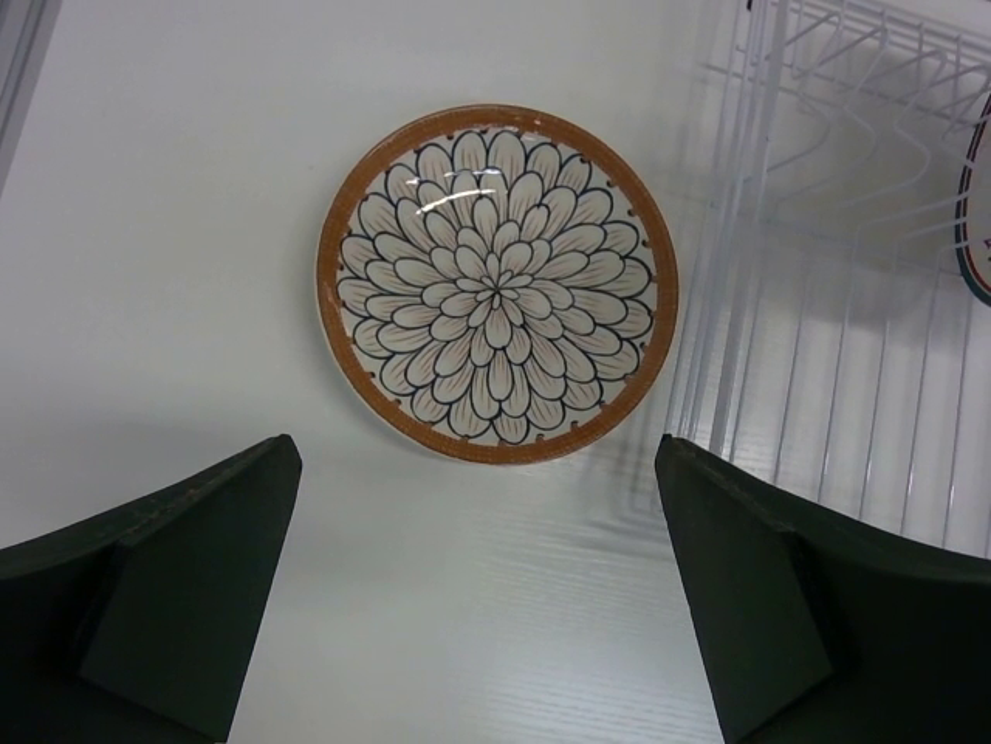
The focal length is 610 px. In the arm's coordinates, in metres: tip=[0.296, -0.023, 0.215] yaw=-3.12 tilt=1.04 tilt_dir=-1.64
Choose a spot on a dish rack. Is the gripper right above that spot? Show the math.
Dish rack: at (833, 352)
Spot straight below the gripper: (430, 461)
Error right in the image ≈ 0.267 m
Error up in the image ≈ 0.070 m
Image right, in the arm's axes = (cos(yaw), sin(yaw)) = (cos(-3.12), sin(-3.12)) = (-1.000, -0.022)
Image up, in the arm's axes = (-sin(yaw), cos(yaw)) = (0.022, -1.000)
Move = error right × image right + error up × image up = 0.267 × (-1.000, -0.022) + 0.070 × (0.022, -1.000) = (-0.265, -0.076) m
Goal = tip + move = (0.296, -0.023) + (-0.265, -0.076) = (0.031, -0.099) m
Distance to move = √((-0.265)² + (-0.076)²) = 0.276 m
Lined up (within 0.02 m)? 0.276 ≥ 0.02, so no
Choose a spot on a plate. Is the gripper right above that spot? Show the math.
Plate: at (497, 272)
Spot straight below the gripper: (430, 461)
Error right in the image ≈ 0.038 m
Error up in the image ≈ 0.112 m
Image right, in the arm's axes = (cos(yaw), sin(yaw)) = (cos(-3.12), sin(-3.12)) = (-1.000, -0.022)
Image up, in the arm's axes = (-sin(yaw), cos(yaw)) = (0.022, -1.000)
Move = error right × image right + error up × image up = 0.038 × (-1.000, -0.022) + 0.112 × (0.022, -1.000) = (-0.036, -0.113) m
Goal = tip + move = (0.296, -0.023) + (-0.036, -0.113) = (0.260, -0.136) m
Distance to move = √((-0.036)² + (-0.113)²) = 0.119 m
Lined up (within 0.02 m)? 0.119 ≥ 0.02, so no
